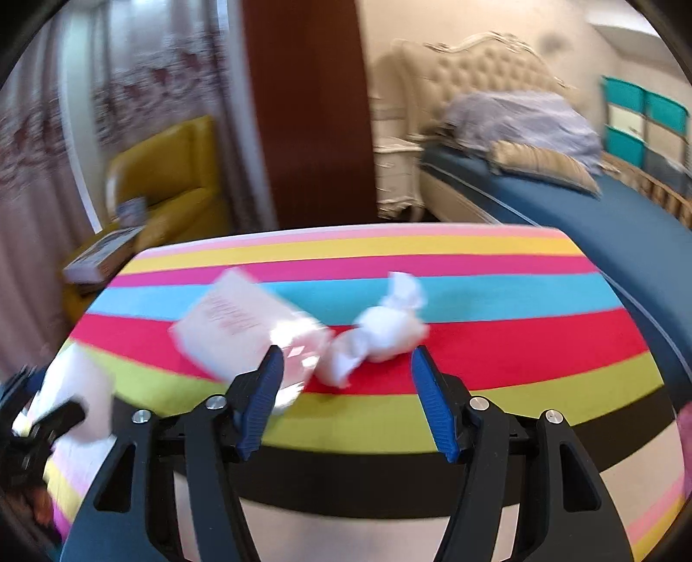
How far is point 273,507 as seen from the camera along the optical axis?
0.114 meters

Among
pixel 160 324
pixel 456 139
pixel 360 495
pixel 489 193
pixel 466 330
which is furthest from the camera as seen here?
pixel 456 139

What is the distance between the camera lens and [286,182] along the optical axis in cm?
58.5

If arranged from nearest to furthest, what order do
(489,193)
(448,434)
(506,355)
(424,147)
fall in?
(448,434), (506,355), (489,193), (424,147)

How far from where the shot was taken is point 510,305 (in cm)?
22.0

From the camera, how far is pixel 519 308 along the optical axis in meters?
0.215

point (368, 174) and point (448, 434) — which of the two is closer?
point (448, 434)

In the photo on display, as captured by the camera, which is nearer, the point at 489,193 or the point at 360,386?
the point at 360,386

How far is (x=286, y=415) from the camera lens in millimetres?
168

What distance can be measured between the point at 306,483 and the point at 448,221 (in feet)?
4.906

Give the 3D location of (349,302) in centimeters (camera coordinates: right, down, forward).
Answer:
(0.1, 1.5, 25.2)

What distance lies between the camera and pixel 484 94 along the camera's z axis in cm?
106.2

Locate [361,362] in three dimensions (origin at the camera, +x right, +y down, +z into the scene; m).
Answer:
(0.010, 0.058, 0.197)

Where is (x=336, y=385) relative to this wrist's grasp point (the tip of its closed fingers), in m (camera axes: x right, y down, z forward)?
(-0.009, 0.032, 0.047)

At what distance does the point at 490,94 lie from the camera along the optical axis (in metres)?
1.062

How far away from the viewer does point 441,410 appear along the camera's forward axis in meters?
0.078

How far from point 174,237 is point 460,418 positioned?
1.019 meters

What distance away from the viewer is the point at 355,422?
0.523 ft

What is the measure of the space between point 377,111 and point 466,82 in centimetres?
68.2

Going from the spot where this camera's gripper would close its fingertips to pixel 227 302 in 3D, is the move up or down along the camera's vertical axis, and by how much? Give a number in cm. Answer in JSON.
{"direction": "up", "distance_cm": 2.6}

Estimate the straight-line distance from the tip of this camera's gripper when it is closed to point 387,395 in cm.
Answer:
6.4

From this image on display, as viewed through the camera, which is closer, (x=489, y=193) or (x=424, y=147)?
(x=489, y=193)

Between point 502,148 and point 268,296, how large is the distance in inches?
48.84

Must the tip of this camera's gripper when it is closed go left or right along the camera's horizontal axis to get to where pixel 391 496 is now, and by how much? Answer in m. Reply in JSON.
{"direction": "right", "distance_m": 0.024}

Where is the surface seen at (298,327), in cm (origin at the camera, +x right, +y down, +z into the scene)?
(-3.2, 2.7, 17.0)

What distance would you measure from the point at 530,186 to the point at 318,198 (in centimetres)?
85.5

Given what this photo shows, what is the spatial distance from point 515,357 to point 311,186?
21.98 inches
